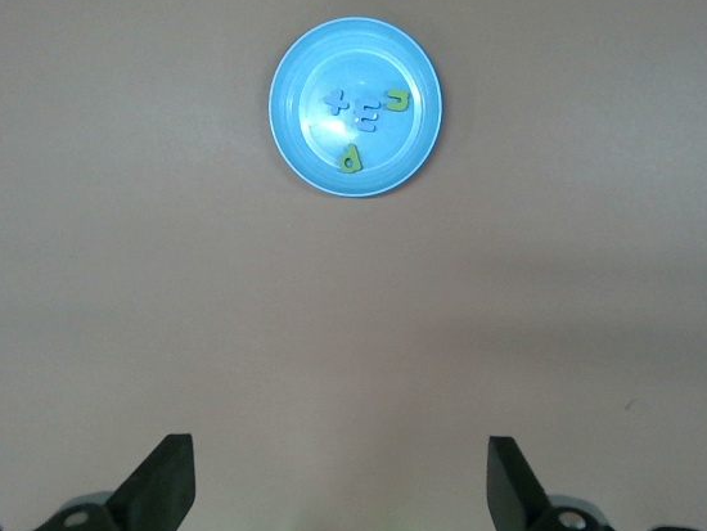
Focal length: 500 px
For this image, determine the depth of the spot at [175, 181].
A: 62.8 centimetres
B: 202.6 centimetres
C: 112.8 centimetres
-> A: 62.8 centimetres
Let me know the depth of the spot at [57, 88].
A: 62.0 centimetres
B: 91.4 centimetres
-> A: 62.0 centimetres
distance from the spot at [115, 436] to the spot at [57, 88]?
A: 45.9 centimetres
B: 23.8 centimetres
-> A: 45.9 centimetres
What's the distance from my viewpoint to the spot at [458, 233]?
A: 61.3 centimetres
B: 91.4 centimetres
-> A: 61.3 centimetres
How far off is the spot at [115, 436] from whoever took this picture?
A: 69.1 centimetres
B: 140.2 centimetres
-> A: 69.1 centimetres
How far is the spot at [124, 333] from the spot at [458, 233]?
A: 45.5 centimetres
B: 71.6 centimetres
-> A: 45.5 centimetres
